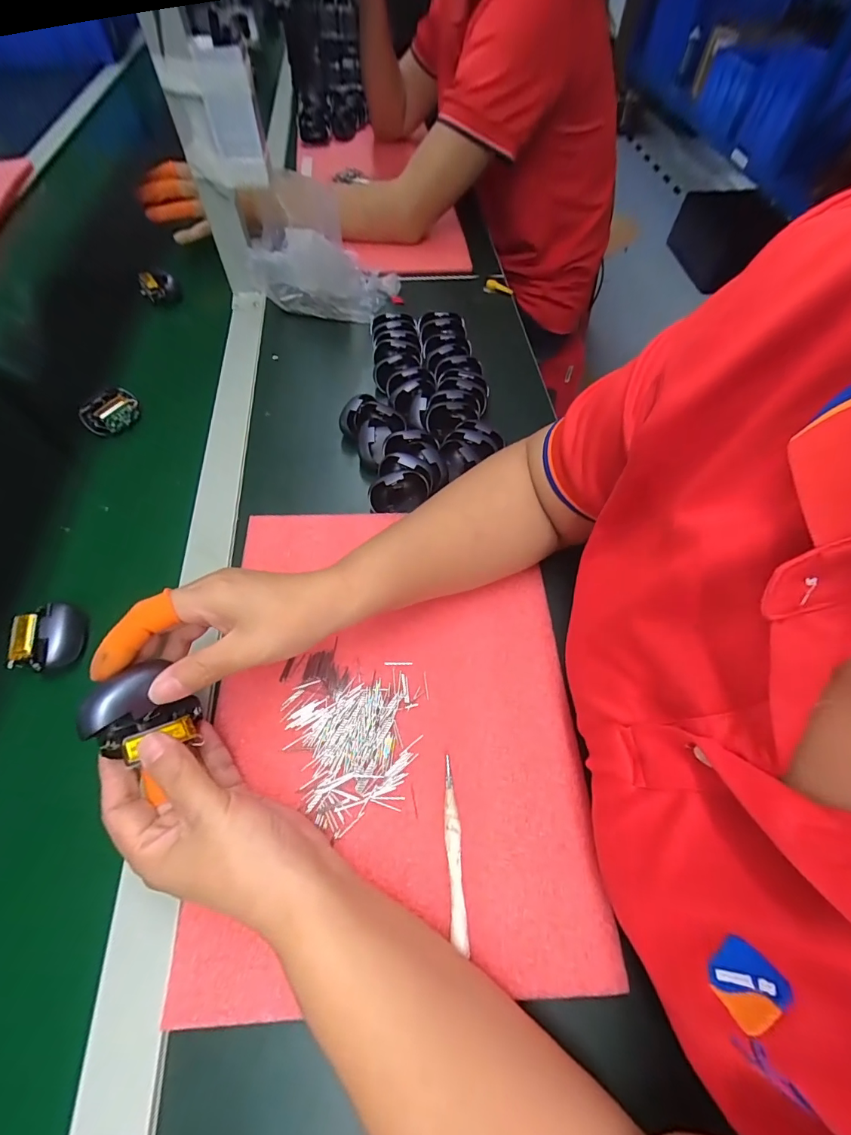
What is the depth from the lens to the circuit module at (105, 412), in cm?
47.8
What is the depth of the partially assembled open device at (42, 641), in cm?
34.8
